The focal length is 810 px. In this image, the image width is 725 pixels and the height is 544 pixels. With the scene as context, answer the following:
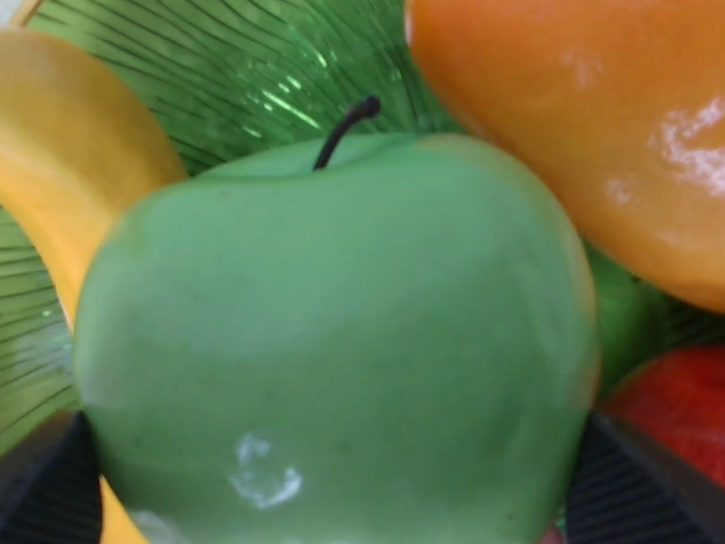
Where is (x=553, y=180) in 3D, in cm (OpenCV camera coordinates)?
(3.4, -1.6, 14.8)

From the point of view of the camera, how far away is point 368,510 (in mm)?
92

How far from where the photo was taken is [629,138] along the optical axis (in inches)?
5.41

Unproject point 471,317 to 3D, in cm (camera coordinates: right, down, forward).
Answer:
(1.2, 0.5, 9.3)

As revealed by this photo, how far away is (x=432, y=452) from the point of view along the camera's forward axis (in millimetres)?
93

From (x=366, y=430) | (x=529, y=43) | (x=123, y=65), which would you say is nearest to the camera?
(x=366, y=430)

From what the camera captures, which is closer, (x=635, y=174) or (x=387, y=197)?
(x=387, y=197)

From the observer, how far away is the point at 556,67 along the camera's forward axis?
5.38 inches

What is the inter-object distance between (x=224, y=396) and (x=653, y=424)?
101 millimetres

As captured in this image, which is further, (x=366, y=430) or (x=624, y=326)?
(x=624, y=326)

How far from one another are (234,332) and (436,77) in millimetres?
81

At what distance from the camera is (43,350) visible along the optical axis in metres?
0.20

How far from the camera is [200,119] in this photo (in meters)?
0.19

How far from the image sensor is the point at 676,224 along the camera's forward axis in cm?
14.3

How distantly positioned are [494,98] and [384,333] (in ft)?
0.22

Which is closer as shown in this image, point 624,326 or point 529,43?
point 529,43

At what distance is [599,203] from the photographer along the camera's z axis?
146mm

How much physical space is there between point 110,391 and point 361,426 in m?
0.03

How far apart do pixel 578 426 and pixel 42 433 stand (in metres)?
0.07

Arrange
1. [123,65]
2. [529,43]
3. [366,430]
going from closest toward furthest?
[366,430], [529,43], [123,65]

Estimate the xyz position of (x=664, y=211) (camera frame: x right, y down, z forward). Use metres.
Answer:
(0.051, -0.010, 0.142)

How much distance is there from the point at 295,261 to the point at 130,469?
3.4 cm

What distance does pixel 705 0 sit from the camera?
132 mm
